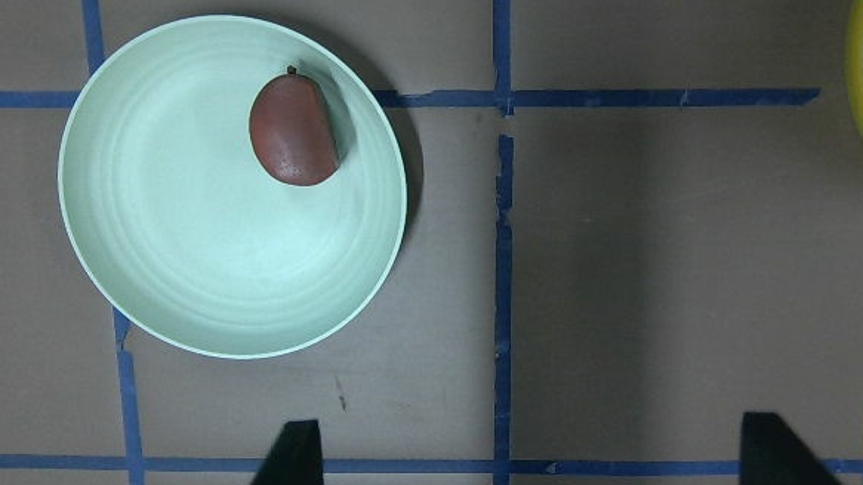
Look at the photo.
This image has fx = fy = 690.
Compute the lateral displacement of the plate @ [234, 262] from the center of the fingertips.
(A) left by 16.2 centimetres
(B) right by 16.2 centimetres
A
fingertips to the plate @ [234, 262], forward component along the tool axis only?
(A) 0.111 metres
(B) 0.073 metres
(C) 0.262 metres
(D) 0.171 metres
C
